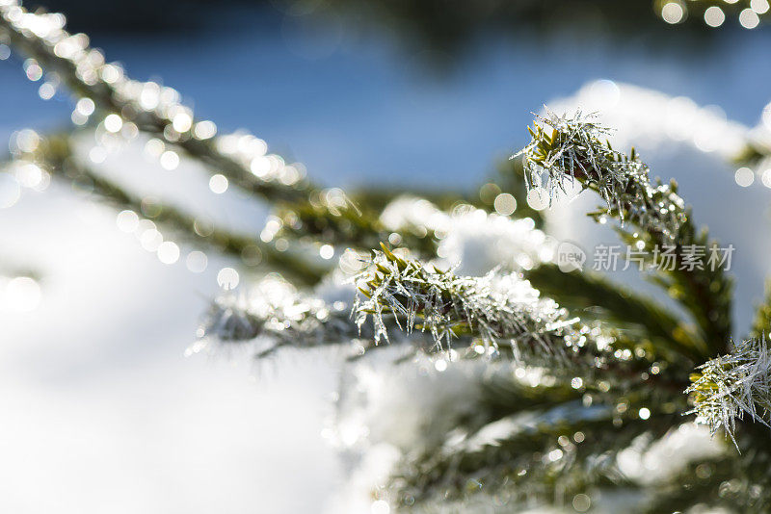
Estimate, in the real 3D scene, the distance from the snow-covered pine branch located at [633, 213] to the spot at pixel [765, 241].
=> Straight line: 113 millimetres.
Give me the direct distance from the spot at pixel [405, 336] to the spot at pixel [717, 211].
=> The distance is about 152 millimetres.
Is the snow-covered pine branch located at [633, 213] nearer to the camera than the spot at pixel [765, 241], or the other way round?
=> It looks like the snow-covered pine branch located at [633, 213] is nearer.
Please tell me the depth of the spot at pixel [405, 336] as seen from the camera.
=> Approximately 243 millimetres.
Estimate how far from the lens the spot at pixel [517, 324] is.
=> Roughly 228 millimetres from the viewpoint.
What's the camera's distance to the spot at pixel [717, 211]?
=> About 312 millimetres from the camera.
